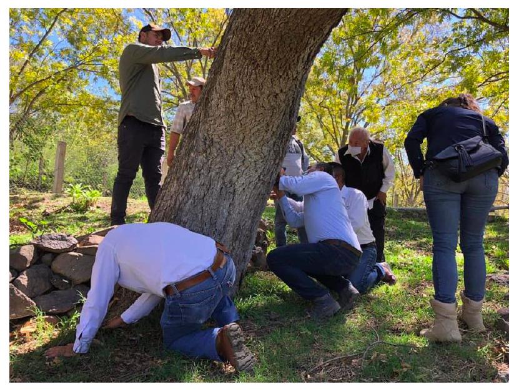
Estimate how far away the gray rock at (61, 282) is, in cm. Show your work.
Endpoints: (51, 276), (72, 286)
Physical span ≈ 20.2 cm
Apparent span = √((72 - 51)² + (286 - 276)²) = 23 px
Focal length ≈ 420 px
Depth = focal length × physical span / apparent span = 420 × 20.2 / 23 = 368.9 cm
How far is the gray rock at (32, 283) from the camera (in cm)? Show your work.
Endpoints: (16, 287), (50, 268)
Physical span ≈ 33.0 cm
Apparent span = √((50 - 16)² + (287 - 268)²) = 39 px
Depth = focal length × physical span / apparent span = 420 × 33.0 / 39 = 355.4 cm
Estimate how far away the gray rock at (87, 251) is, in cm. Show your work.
Endpoints: (76, 248), (96, 251)
Physical span ≈ 19.1 cm
Apparent span = √((96 - 76)² + (251 - 248)²) = 20 px
Depth = focal length × physical span / apparent span = 420 × 19.1 / 20 = 401.1 cm
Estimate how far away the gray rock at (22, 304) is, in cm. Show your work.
Endpoints: (11, 283), (11, 320)
Physical span ≈ 29.5 cm
Apparent span = 320 - 283 = 37 px
Depth = focal length × physical span / apparent span = 420 × 29.5 / 37 = 334.9 cm
